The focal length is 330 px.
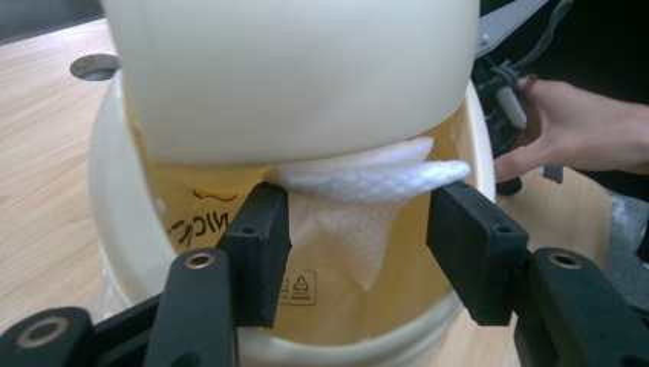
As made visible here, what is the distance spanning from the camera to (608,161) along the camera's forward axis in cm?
22.2

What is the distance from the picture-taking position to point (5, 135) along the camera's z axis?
0.28 metres

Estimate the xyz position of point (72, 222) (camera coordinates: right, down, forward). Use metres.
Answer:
(-0.183, 0.028, 0.240)

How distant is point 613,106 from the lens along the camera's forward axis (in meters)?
0.22

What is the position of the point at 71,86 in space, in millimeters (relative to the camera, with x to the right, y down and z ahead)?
(-251, -97, 326)

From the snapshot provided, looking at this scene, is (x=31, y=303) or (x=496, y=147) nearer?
(x=31, y=303)

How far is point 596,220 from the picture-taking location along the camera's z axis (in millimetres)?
340

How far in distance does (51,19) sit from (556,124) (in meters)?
1.89

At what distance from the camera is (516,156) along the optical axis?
0.802ft

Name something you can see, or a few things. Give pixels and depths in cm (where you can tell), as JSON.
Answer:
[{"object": "yellow liner", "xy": [199, 207]}, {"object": "crumpled white tissue", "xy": [368, 179], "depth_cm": 10.8}, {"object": "lid", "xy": [293, 78]}]

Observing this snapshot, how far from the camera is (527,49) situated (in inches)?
9.02

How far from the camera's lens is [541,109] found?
0.25 m

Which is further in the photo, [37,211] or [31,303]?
[37,211]

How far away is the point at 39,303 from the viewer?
0.20m

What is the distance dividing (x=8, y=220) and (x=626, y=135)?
0.42m

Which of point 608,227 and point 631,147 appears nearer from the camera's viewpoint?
point 631,147

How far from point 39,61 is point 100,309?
0.29 meters

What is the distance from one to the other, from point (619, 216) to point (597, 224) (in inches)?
1.45
